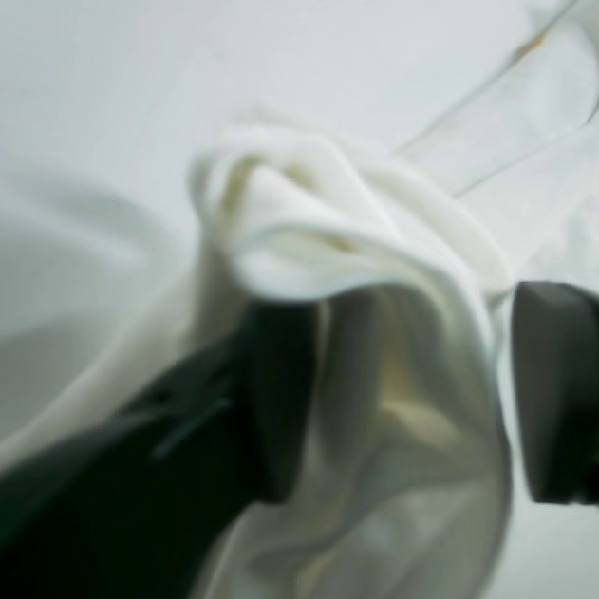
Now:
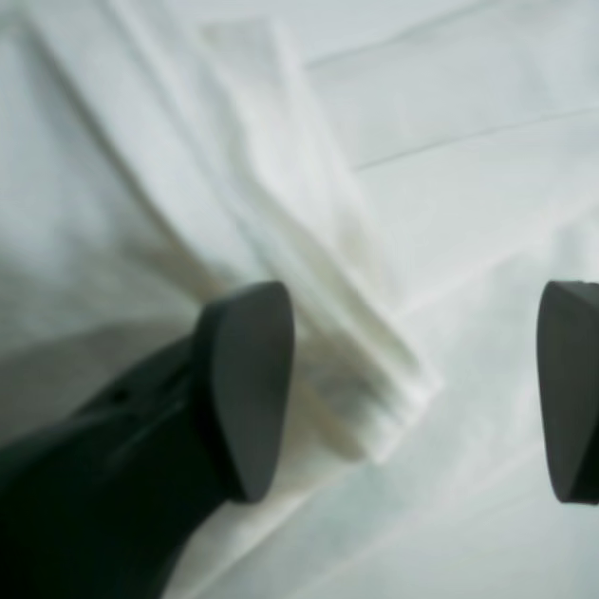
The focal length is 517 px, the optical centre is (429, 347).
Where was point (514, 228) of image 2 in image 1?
[534, 228]
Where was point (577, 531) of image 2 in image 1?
out of view
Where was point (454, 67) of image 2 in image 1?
[463, 138]
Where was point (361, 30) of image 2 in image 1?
[401, 134]
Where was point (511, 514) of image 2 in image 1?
out of view
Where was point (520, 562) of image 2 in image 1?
out of view
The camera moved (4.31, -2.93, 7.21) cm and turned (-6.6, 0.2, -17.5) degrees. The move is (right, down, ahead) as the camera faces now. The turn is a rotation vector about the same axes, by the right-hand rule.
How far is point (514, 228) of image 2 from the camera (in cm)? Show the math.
In image 1: (534, 228)
Lens distortion: small
Without the rotation = (534, 228) rotated by (6.6, -0.2, 17.5) degrees = (576, 203)
Parallax in x = 576 − 514 = 62 px
Pixels from centre = 576 − 429 = 147 px
Depth = (focal length × move right − pixels from centre × move ahead) ÷ parallax = (517 × 4.31 − 147 × 7.21) ÷ 62 = (2228.27 − 1059.87) ÷ 62 = 1168.4 ÷ 62 = 18.8 cm
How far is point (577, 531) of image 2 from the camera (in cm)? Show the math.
In image 1: out of view, so can't triangulate
Estimated depth ≈ 21.2 cm
